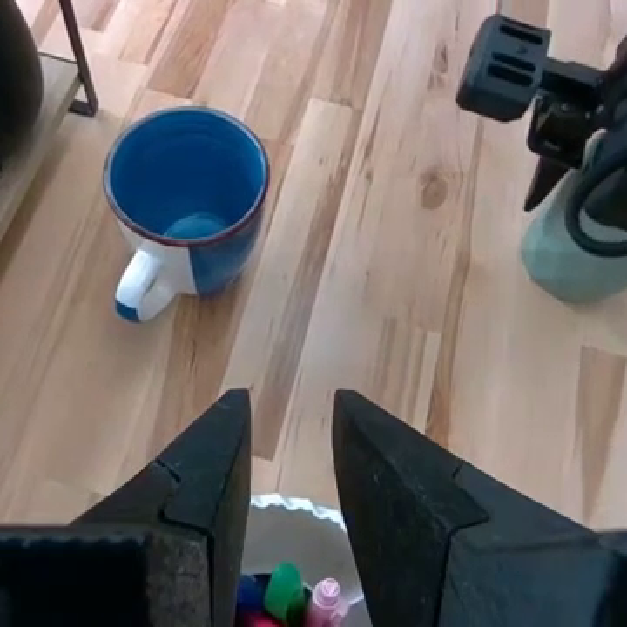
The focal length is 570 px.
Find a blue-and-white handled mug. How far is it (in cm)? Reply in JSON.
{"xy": [187, 171], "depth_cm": 34.8}
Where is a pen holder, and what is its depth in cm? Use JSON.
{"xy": [296, 533], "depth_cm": 22.3}
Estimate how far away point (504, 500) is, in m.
0.065
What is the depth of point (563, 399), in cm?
36.7
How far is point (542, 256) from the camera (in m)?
0.376
